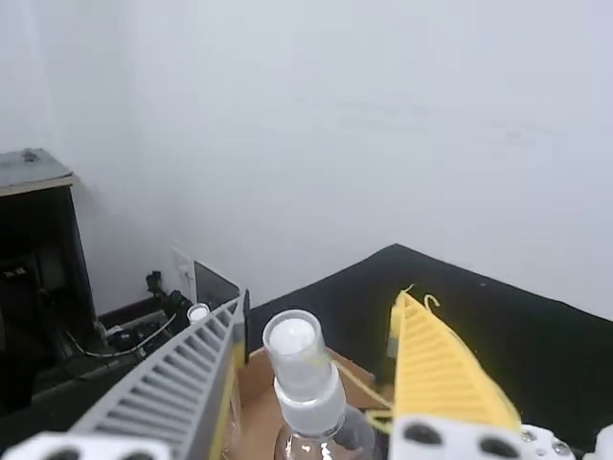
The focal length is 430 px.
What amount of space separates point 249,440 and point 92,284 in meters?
1.49

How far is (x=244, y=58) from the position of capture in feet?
3.14

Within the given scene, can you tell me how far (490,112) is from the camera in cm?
62.4

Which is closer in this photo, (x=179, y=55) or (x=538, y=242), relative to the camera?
(x=538, y=242)

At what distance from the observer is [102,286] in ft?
5.65

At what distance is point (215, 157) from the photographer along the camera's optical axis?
118.5 cm

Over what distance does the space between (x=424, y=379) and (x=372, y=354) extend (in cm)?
46.9

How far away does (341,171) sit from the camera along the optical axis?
865 mm

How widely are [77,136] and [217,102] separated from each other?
0.71m

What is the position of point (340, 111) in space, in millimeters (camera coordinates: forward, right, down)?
(816, 86, -210)

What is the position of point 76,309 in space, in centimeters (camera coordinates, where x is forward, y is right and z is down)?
(166.9, -83.3, 32.5)

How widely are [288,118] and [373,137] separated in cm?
22.2

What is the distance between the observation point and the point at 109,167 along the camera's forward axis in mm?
1588

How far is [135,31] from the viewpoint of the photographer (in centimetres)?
124.8

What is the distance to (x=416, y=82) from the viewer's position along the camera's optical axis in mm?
687

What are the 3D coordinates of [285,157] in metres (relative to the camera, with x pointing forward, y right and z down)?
(0.974, -0.020, -0.148)

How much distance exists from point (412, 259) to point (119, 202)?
4.024 feet

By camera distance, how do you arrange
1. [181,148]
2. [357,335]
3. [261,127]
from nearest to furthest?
[357,335] < [261,127] < [181,148]

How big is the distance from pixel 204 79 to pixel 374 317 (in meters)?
0.77

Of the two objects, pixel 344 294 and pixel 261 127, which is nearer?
pixel 344 294

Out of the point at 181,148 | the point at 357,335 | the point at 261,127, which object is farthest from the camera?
the point at 181,148

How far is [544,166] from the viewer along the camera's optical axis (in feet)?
1.96

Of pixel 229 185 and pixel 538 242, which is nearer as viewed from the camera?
pixel 538 242
